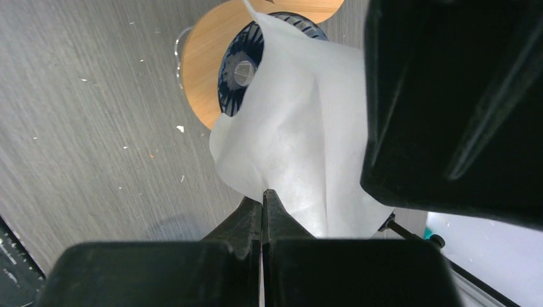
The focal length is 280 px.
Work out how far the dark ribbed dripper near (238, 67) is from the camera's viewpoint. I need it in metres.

approximately 0.249 metres

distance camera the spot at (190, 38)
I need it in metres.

approximately 0.207 metres

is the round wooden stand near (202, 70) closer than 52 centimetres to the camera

yes

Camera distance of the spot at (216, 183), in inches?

approximately 14.8 inches

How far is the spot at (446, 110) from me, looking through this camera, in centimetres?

approximately 6.0 centimetres

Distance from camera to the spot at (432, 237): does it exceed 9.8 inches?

yes

